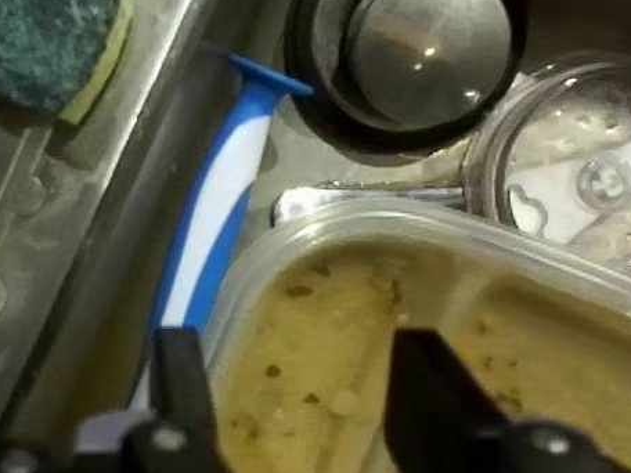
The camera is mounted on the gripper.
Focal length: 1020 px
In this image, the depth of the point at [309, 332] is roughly 383 millimetres.
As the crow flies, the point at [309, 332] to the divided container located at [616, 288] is 104 millimetres.
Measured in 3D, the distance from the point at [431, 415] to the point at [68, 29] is 134 millimetres.
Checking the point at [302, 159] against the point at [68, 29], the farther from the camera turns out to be the point at [302, 159].
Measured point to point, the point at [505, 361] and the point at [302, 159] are 105 millimetres apart.
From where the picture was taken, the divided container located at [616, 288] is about 362 millimetres away.
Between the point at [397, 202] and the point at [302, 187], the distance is 52 millimetres.
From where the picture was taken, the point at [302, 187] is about 395 millimetres away.
